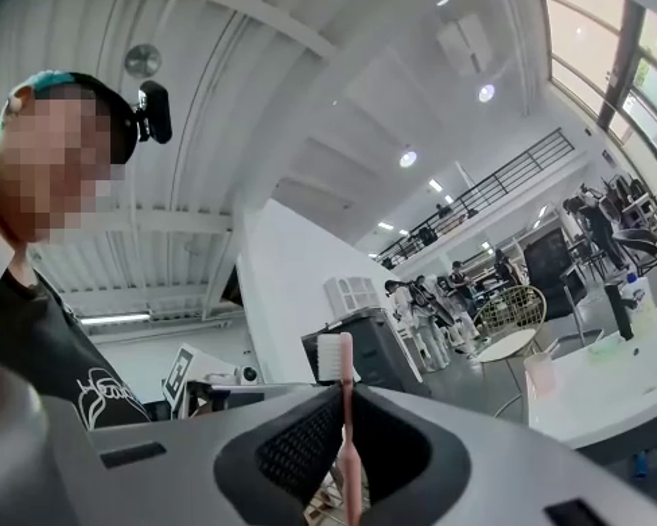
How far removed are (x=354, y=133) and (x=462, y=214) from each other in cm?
394.7

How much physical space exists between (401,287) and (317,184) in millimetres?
4316

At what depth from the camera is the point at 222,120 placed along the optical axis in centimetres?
132.3

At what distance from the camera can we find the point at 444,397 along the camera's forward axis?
4.814 ft

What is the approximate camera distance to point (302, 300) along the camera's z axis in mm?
2734

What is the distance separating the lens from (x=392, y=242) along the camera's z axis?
23.257 ft

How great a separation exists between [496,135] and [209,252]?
765.2 centimetres

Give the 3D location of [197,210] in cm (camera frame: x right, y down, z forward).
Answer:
(-138.8, -57.2, 197.5)

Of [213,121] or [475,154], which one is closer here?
[213,121]

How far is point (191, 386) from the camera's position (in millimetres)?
167

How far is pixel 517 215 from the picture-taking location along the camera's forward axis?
4.37m

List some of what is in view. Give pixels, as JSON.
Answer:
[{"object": "pink toothbrush", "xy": [348, 456]}]

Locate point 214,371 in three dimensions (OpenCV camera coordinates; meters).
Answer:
(-0.132, 0.119, 0.197)

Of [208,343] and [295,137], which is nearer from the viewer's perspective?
[295,137]

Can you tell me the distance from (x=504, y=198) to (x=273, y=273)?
6140 millimetres

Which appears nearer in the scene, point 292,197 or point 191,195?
point 191,195

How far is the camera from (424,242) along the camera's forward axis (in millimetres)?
6146

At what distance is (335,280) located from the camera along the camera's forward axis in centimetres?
312.5
